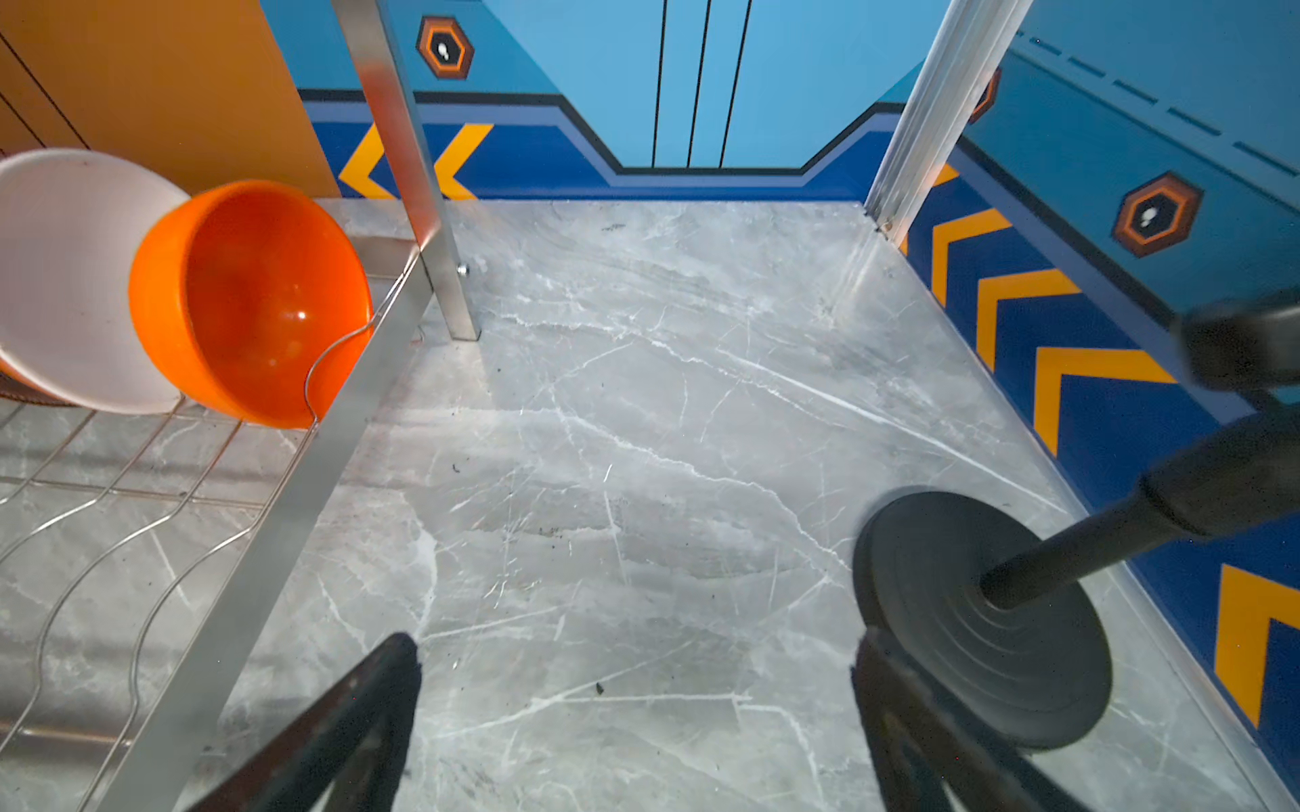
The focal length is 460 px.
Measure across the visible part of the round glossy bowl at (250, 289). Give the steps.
Physical size ~ 10.8 cm
Opposite edges: (193, 399), (309, 198)
Size in pixels = sqrt((309 - 193)**2 + (399 - 198)**2) = 232 px
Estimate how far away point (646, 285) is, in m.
0.387
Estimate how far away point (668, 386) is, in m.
0.322
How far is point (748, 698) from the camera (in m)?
0.211
